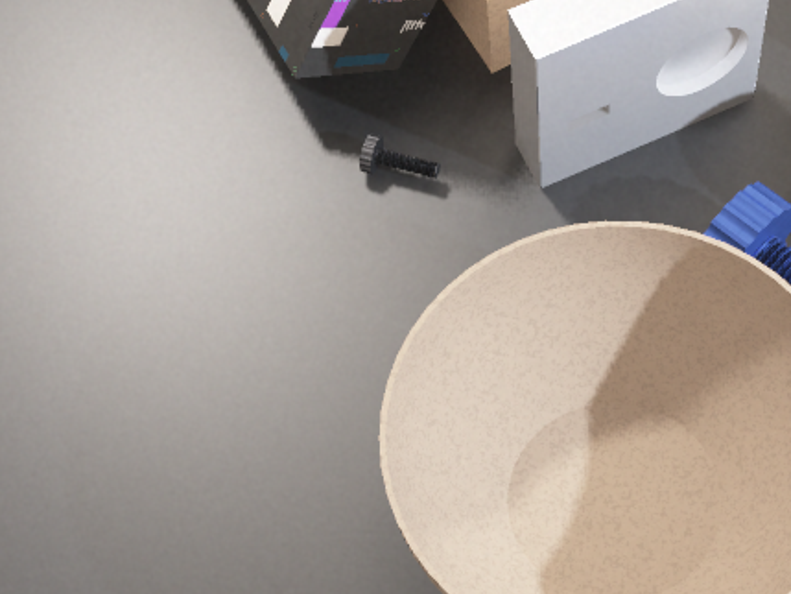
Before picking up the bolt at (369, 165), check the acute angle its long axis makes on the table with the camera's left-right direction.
roughly 20 deg
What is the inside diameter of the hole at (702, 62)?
roughly 0.035 m
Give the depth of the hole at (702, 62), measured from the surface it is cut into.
roughly 0.005 m
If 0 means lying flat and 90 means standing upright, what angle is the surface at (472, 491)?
roughly 42 deg
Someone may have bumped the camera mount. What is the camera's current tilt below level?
roughly 62 deg
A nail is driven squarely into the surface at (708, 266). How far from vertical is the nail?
roughly 80 deg
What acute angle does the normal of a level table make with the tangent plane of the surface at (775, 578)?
roughly 34 deg
